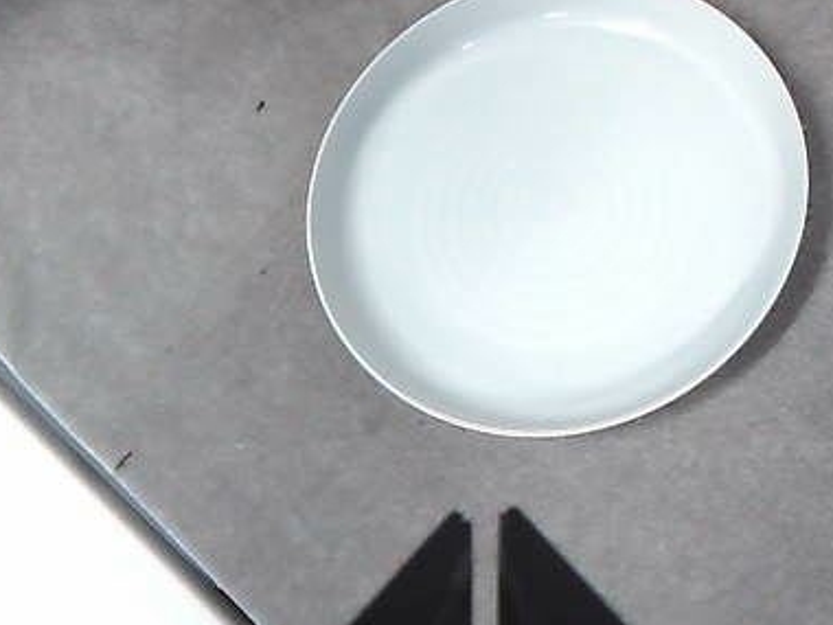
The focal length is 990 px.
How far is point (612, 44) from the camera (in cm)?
38.9
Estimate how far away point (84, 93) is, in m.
0.453
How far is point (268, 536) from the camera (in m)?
0.366
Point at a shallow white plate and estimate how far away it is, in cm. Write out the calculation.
Location: (557, 200)
Edge pixels: (310, 203), (805, 203)
Apparent span = 805 - 310 = 495 px
Actual span ~ 18.4 cm
Depth = focal length * actual span / apparent span = 990 * 18.4 / 495 = 36.8 cm
